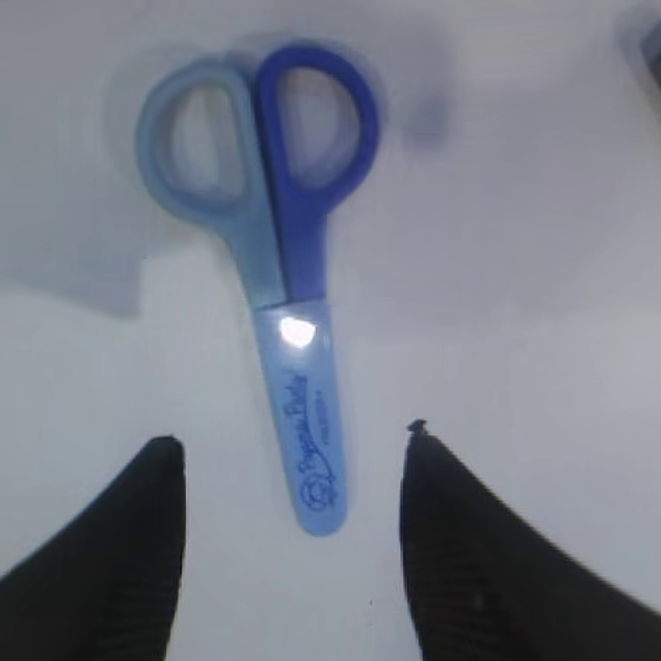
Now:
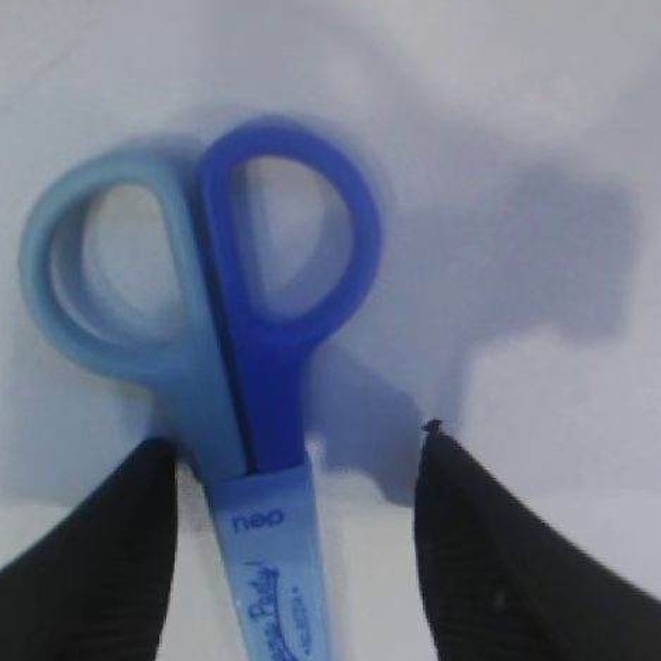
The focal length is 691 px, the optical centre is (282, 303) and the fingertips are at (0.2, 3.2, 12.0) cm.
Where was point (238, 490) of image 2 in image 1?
[278, 313]
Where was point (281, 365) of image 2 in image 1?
[308, 222]
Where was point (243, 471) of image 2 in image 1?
[281, 298]
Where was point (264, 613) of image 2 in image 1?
[296, 412]
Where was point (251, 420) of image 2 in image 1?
[288, 261]
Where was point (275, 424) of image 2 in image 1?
[305, 265]
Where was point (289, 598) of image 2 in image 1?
[314, 399]
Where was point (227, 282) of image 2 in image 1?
[275, 157]
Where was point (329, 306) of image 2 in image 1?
[341, 182]
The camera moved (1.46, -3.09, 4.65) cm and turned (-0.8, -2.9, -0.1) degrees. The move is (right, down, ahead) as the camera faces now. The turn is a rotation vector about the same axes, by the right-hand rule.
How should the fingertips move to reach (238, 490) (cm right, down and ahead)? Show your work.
Same point in image 1: (278, 313)
Lens distortion: small
Without the rotation = (278, 313) rotated by (0.8, 2.9, 0.1) degrees = (313, 303)
Disparity in y = 303 − 490 = -187 px
Pixels from centre = 303 − 303 = 0 px
Depth = (focal length × move down − pixels from centre × move ahead) / disparity = (691 × (-3.09) − 0 × 4.65) / (-187) = (-2135.19 − 0) / (-187) = -2135.19 / (-187) = 11.4 cm
Right of the camera = (x − centre x) × depth / focal length = (238 − 282) × 11.4 / 691 = -0.7 cm
Down from the camera = (y − centre y) × depth / focal length = (490 − 303) × 11.4 / 691 = 3.1 cm
Offset = (right, down, depth) − fingertips = (-0.7, 3.1, 11.4) − (0.2, 3.2, 12.0) = (-0.9, -0.1, -0.6) cm
Between the fingers? yes
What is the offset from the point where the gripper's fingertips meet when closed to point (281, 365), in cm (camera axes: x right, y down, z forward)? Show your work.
Same point in image 1: (308, 222)
Lens distortion: small
Without the rotation = (308, 222) rotated by (0.8, 2.9, 0.1) degrees = (343, 212)
Disparity in y = 212 − 365 = -153 px
Pixels from centre = 212 − 303 = -91 px
Depth = (focal length × move down − pixels from centre × move ahead) / disparity = (691 × (-3.09) − (-91) × 4.65) / (-153) = (-2135.19 − (-423.15)) / (-153) = -1712.04 / (-153) = 11.2 cm
Right of the camera = (x − centre x) × depth / focal length = (281 − 282) × 11.2 / 691 = 0.0 cm
Down from the camera = (y − centre y) × depth / focal length = (365 − 303) × 11.2 / 691 = 1.0 cm
Offset = (right, down, depth) − fingertips = (0.0, 1.0, 11.2) − (0.2, 3.2, 12.0) = (-0.2, -2.2, -0.8) cm
Between the fingers? no
